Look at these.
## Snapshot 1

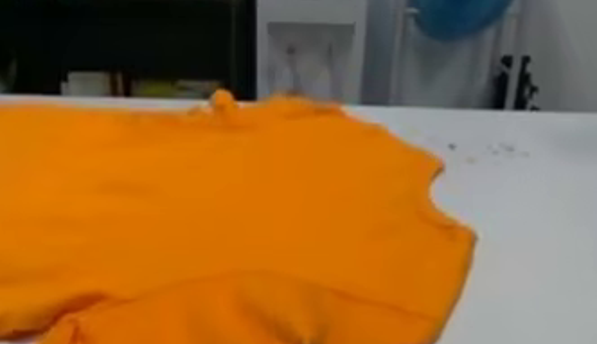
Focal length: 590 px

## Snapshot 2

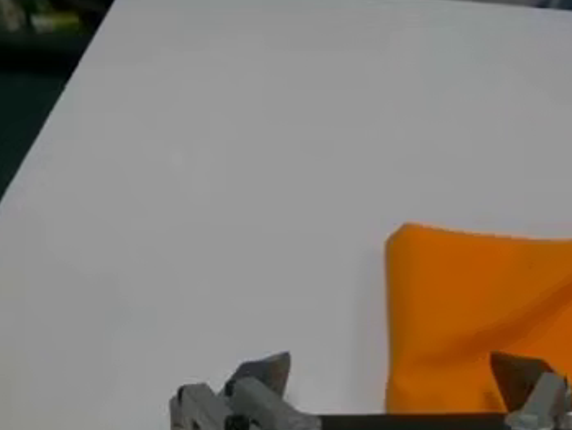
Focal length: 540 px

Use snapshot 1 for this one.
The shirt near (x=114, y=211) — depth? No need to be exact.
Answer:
0.42 m
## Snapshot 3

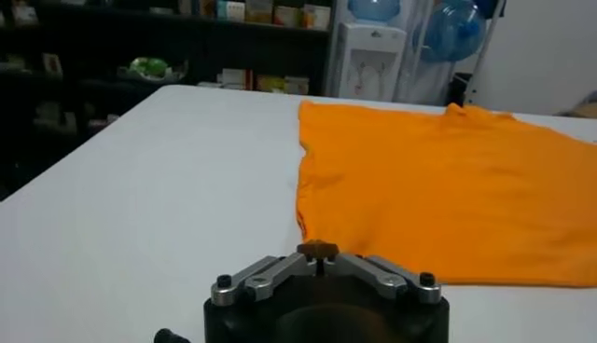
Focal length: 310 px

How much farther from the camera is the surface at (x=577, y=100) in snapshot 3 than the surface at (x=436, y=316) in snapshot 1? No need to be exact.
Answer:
1.73 m
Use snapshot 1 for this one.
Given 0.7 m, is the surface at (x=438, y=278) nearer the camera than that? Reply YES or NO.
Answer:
YES
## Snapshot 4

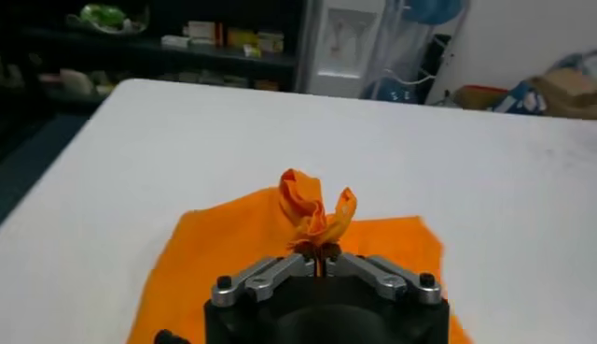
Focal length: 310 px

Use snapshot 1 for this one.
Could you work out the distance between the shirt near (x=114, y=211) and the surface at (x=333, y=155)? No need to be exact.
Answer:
0.21 m
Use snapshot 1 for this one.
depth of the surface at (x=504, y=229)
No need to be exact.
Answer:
0.42 m
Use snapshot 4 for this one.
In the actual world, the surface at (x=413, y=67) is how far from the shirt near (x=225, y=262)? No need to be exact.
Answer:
2.05 m
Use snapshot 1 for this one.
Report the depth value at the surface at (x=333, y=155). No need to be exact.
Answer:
0.54 m
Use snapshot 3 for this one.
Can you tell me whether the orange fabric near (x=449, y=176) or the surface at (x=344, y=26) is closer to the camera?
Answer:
the orange fabric near (x=449, y=176)
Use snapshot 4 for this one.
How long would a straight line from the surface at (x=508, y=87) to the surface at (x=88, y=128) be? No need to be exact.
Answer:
2.53 m
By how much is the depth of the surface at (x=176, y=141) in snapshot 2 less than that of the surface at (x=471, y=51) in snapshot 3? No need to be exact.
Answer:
1.11 m
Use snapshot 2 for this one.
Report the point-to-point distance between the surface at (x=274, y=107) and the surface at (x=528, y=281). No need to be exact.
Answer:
0.23 m
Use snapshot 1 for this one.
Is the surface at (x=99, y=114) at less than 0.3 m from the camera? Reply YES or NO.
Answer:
NO
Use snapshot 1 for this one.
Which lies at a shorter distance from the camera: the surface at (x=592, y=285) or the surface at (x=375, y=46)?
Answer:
the surface at (x=592, y=285)
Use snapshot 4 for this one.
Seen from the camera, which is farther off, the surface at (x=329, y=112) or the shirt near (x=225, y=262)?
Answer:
the surface at (x=329, y=112)
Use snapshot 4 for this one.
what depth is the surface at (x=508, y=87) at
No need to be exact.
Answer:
2.16 m
